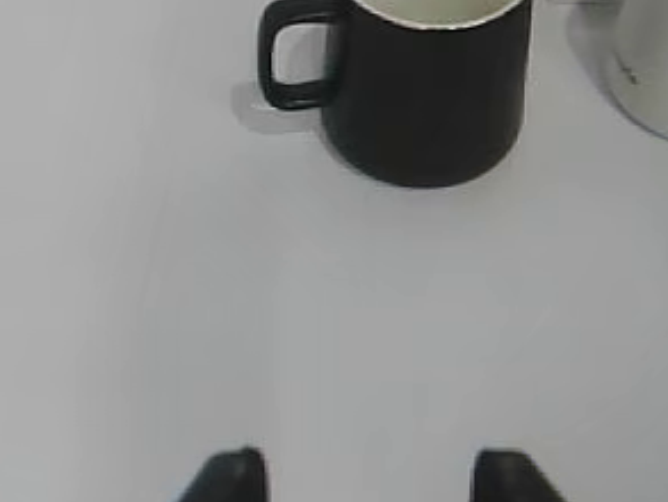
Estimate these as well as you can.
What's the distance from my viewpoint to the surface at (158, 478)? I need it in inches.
15.2 inches

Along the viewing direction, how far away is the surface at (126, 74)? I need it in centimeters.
52.8 centimeters

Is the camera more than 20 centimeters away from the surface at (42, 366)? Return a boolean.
True

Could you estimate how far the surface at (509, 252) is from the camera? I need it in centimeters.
45.8 centimeters

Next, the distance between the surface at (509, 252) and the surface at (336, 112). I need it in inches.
3.8 inches

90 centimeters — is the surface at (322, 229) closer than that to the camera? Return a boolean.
True

